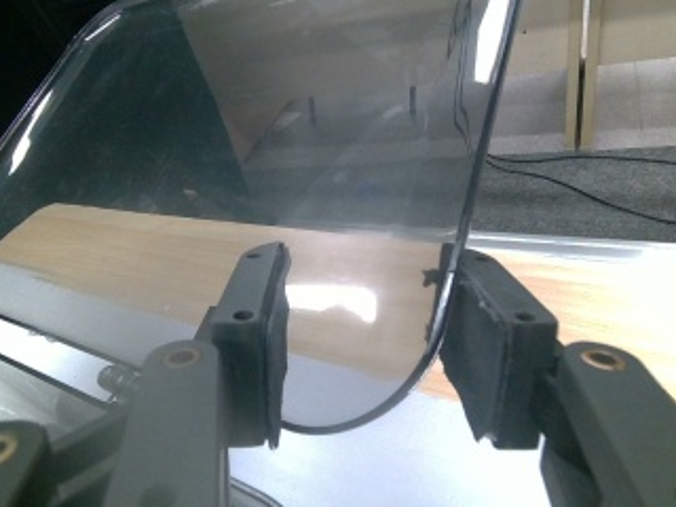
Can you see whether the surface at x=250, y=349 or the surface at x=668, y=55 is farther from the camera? The surface at x=668, y=55
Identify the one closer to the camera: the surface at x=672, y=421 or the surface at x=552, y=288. The surface at x=672, y=421
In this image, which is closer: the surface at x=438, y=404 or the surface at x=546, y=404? The surface at x=546, y=404
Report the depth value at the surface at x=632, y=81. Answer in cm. 128.1 cm
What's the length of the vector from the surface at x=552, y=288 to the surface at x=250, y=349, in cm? 20.6 cm
